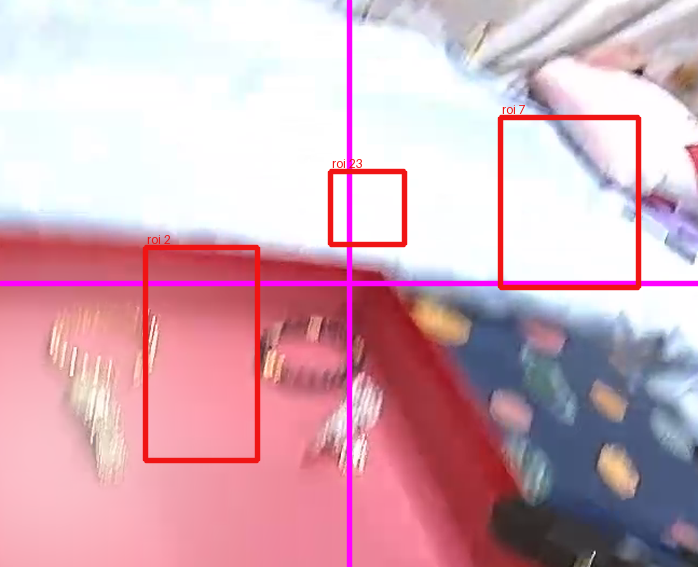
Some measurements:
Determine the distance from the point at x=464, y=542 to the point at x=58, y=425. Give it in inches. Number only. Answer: 8.0
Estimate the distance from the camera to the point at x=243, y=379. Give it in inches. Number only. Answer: 13.8
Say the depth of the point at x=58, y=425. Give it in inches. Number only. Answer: 10.9
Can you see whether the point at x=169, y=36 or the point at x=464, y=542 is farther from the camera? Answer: point at x=169, y=36
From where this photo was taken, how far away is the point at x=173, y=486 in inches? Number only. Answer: 10.8
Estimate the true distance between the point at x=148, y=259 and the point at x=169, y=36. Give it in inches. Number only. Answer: 23.2
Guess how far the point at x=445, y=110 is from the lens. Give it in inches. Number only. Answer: 39.1
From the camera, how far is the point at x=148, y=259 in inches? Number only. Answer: 14.1
